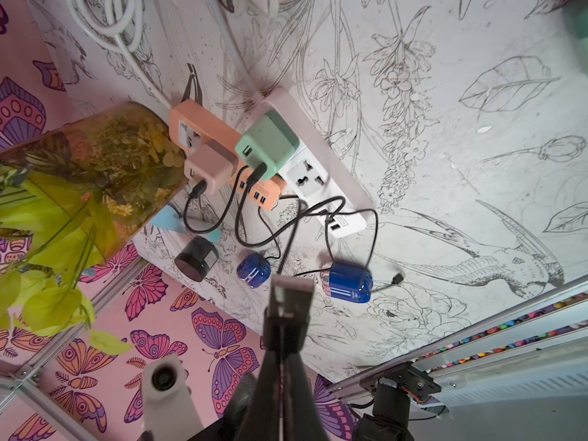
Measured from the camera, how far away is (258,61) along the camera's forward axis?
0.23m

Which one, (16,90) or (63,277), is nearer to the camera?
(63,277)

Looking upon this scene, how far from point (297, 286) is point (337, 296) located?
0.31 metres

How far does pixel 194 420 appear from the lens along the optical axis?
0.715ft

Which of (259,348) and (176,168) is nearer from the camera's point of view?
(176,168)

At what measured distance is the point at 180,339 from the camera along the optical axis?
770 mm

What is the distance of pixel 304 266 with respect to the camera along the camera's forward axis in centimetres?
41.9

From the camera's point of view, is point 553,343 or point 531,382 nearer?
point 553,343

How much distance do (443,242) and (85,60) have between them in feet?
1.70

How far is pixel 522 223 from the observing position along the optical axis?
231 mm

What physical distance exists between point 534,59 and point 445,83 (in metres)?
0.05

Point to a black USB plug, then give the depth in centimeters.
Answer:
(397, 279), 34.0 centimeters

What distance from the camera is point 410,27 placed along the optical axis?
0.580 ft

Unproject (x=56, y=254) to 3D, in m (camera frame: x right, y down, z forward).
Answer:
(-0.252, 0.034, 0.249)

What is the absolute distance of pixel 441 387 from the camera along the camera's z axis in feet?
1.51

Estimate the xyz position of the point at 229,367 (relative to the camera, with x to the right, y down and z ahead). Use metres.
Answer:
(-0.200, 0.422, 0.760)

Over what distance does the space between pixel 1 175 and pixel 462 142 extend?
36.3 cm

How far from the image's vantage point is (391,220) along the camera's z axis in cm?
28.5
